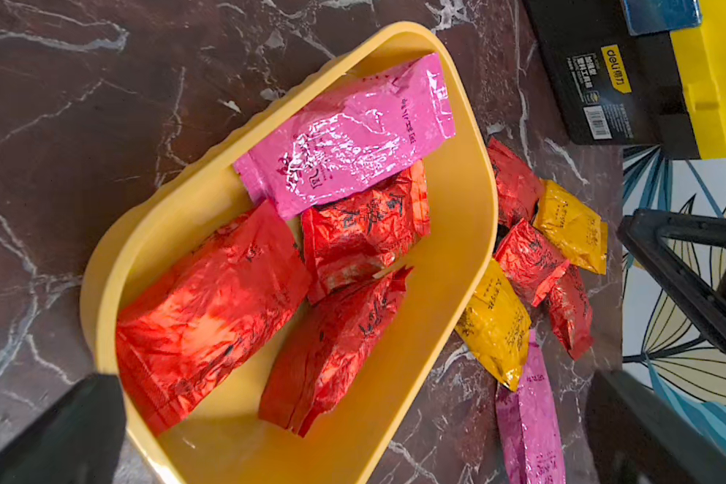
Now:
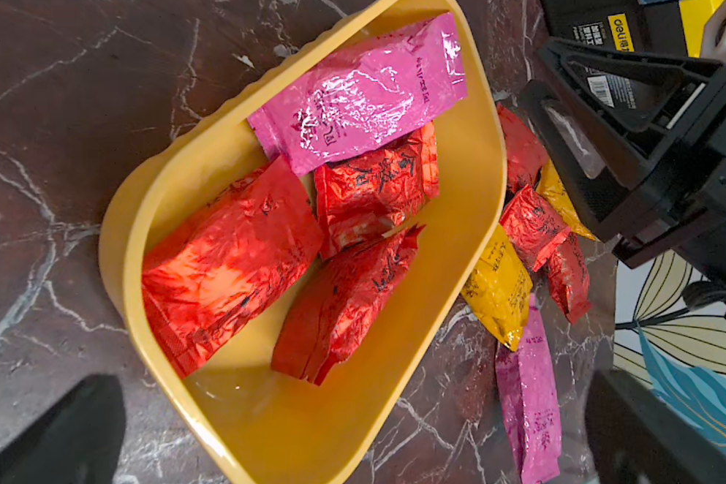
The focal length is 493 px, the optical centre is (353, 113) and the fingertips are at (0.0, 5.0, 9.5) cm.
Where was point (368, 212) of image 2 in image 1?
[357, 253]
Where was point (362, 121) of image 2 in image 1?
[348, 163]
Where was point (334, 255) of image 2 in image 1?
[322, 298]
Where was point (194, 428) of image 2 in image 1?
out of view
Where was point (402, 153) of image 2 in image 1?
[390, 193]
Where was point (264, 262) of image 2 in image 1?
[247, 310]
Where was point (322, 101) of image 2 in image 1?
[307, 145]
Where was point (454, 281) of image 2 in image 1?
[444, 324]
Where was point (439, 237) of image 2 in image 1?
[429, 278]
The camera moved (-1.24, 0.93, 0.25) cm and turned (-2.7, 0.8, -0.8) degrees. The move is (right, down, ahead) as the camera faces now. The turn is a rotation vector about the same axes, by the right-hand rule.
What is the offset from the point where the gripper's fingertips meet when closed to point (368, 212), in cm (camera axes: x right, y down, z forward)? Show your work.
In image 1: (357, 253)
Lens distortion: small
Without the rotation = (357, 253) rotated by (2.7, -0.8, 0.8) degrees = (348, 228)
Disparity in x = 348 - 368 = -20 px
Pixels from centre = 348 - 353 = -5 px
Depth = (focal length * move right - pixels from centre * move ahead) / disparity = (493 * (-1.24) - (-5) * 0.25) / (-20) = (-611.32 - (-1.25)) / (-20) = -610.07 / (-20) = 30.5 cm
Right of the camera: about 0.9 cm
Down from the camera: about 5.7 cm
Offset = (right, down, depth) - fingertips = (0.9, 5.7, 30.5) - (0.0, 5.0, 9.5) = (0.9, 0.7, 21.0) cm
If I closed now, would that point be between the fingertips? no
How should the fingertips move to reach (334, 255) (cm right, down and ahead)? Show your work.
In image 1: (322, 298)
Lens distortion: small
Without the rotation = (322, 298) rotated by (2.7, -0.8, 0.8) degrees = (313, 272)
Disparity in x = 313 - 334 = -21 px
Pixels from centre = 313 - 353 = -40 px
Depth = (focal length * move right - pixels from centre * move ahead) / disparity = (493 * (-1.24) - (-40) * 0.25) / (-21) = (-611.32 - (-10)) / (-21) = -601.32 / (-21) = 28.6 cm
Right of the camera: about -1.1 cm
Down from the camera: about 7.7 cm
Offset = (right, down, depth) - fingertips = (-1.1, 7.7, 28.6) - (0.0, 5.0, 9.5) = (-1.1, 2.7, 19.1) cm
If I closed now, would that point be between the fingertips? no
